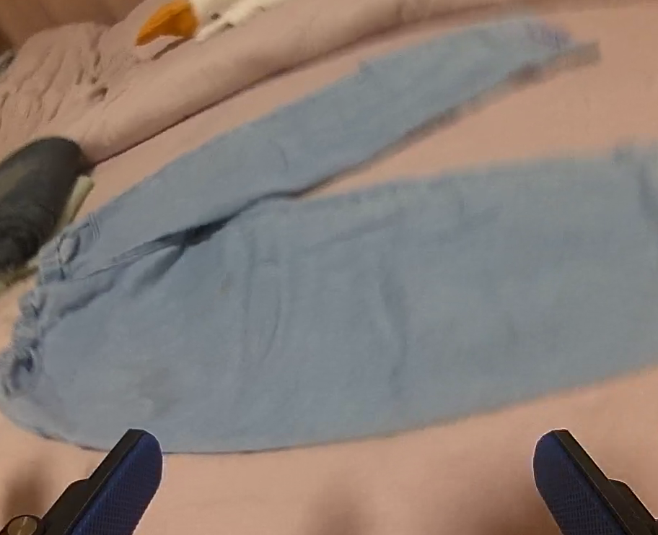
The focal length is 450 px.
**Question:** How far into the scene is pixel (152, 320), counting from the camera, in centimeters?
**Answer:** 32.6

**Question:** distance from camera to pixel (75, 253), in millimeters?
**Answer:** 469

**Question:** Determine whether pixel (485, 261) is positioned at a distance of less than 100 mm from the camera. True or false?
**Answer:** false

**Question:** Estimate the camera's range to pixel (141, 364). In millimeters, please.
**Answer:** 299

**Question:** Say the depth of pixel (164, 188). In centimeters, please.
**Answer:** 47.4

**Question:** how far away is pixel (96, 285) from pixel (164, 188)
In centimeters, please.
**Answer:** 14.4

